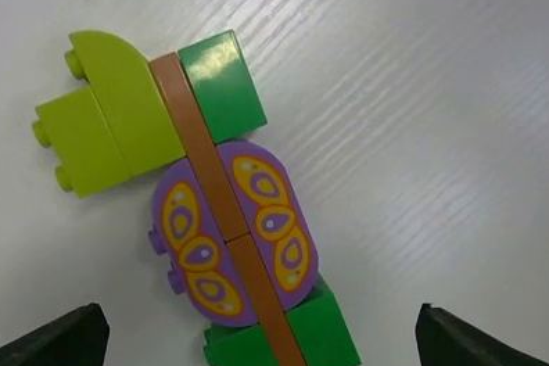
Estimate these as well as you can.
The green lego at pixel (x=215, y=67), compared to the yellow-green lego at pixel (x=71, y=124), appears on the right side in the image.
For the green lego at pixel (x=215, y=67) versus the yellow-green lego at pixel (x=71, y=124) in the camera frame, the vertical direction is up.
